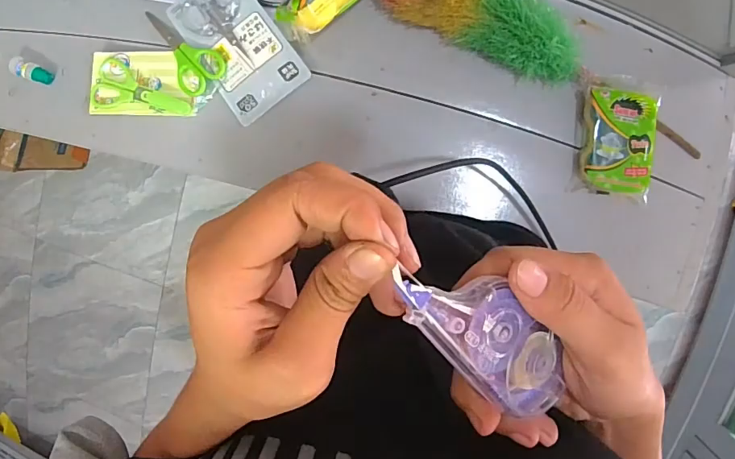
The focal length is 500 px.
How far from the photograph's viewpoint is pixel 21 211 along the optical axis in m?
1.40

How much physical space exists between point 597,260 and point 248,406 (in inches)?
5.66

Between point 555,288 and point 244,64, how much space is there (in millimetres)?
425

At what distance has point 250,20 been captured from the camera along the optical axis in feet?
1.58

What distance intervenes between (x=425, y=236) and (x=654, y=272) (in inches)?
12.36

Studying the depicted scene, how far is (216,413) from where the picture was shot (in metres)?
0.18

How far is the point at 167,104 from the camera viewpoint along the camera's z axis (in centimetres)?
49.8

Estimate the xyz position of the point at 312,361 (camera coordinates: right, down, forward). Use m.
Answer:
(-0.017, 0.041, 0.150)

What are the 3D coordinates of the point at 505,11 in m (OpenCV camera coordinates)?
(0.135, -0.210, 0.432)

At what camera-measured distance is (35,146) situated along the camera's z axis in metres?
1.09

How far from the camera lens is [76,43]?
0.51 meters

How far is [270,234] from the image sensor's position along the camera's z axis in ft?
0.47

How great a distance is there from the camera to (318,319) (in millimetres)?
150

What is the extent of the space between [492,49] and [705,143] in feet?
0.94

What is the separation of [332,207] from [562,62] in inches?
15.36

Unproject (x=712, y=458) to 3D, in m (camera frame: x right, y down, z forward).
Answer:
(0.902, 0.568, 0.943)

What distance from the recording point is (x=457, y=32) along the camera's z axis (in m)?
0.46
